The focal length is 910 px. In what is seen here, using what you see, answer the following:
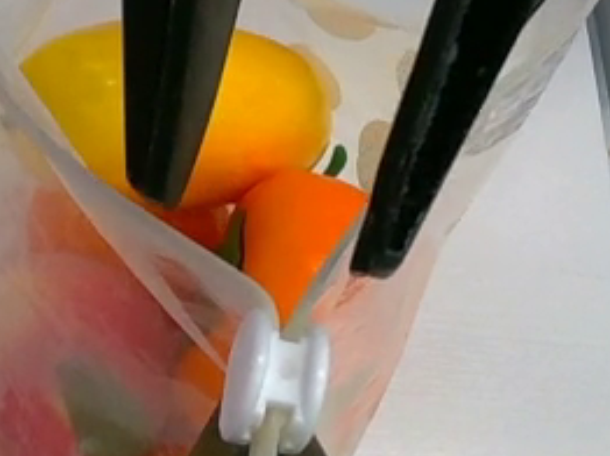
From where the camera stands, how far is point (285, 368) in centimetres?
11.5

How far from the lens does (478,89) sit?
0.092 m

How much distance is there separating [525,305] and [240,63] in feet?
0.672

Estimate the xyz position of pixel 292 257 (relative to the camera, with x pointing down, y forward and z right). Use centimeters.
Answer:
(0.8, 24.7, -0.4)

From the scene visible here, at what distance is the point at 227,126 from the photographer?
10.09 inches

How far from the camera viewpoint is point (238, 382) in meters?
0.114

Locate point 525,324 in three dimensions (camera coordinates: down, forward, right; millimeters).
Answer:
(43, 403, 97)

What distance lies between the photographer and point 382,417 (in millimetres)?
367

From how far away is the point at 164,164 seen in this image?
10.8 cm

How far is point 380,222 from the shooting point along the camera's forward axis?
0.336 feet

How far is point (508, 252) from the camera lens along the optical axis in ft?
1.375
